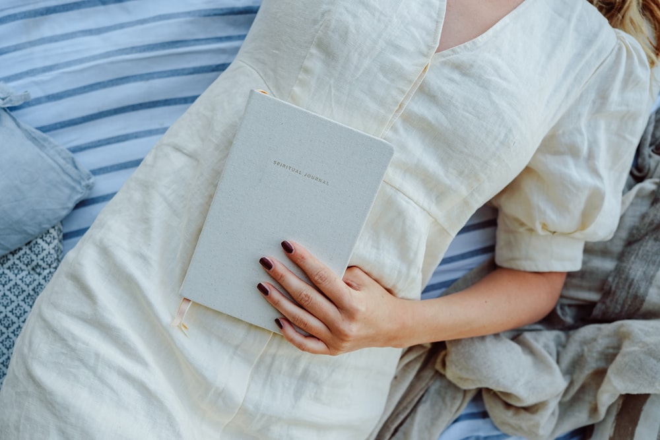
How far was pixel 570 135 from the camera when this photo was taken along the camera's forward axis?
2.64 ft

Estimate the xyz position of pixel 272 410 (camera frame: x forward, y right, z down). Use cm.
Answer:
(76, -7, 25)

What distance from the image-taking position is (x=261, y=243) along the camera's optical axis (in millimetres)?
701

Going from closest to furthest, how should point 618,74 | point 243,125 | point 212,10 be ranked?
point 243,125 < point 618,74 < point 212,10

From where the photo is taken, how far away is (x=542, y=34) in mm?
777

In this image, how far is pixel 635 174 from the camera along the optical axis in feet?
3.52

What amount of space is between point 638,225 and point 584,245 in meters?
0.09

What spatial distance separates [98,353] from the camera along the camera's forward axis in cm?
70

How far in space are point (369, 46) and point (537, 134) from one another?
253mm

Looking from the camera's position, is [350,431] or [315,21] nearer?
[315,21]

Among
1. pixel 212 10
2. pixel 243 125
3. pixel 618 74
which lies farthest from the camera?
pixel 212 10

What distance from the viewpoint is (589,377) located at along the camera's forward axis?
100cm

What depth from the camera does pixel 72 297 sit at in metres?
0.72

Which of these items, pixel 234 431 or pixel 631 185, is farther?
pixel 631 185

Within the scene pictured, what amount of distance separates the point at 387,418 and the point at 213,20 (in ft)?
2.44

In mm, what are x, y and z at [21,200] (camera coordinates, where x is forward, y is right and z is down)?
(897, -469, -30)

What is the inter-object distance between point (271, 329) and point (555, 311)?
1.93ft

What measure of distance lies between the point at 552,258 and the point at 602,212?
10cm

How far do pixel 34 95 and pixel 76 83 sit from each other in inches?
2.7

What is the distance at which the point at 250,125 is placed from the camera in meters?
0.67

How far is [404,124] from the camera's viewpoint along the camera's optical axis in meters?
0.74

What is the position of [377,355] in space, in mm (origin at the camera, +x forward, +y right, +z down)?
(860, 70, 197)

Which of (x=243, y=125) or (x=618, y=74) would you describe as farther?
(x=618, y=74)
